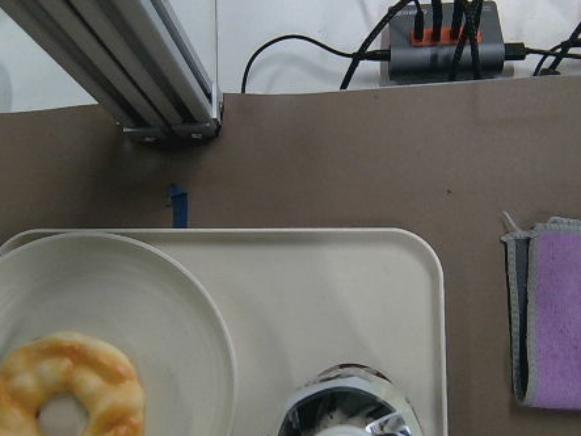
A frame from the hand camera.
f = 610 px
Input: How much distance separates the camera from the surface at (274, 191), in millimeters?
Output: Approximately 423 millimeters.
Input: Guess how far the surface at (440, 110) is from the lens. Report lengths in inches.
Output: That's 16.7 inches.
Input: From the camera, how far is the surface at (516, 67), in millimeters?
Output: About 519 millimeters.
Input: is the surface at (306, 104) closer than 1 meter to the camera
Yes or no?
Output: yes
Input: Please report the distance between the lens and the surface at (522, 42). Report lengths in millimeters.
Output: Approximately 534 millimeters.
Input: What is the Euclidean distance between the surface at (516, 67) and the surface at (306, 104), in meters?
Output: Close to 0.205 meters.
